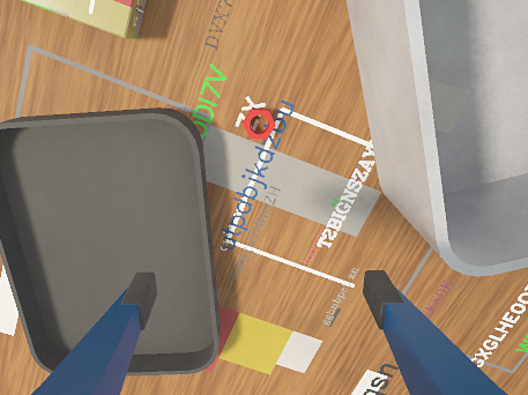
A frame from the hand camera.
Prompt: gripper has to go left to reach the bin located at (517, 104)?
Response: no

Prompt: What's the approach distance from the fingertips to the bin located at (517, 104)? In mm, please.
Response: ~112 mm

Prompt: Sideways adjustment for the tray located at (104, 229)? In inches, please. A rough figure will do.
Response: left: 4 in

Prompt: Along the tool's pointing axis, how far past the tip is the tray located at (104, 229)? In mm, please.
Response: ~112 mm

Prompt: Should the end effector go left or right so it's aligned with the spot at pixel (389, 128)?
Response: right

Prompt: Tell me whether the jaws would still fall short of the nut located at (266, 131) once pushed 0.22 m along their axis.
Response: no

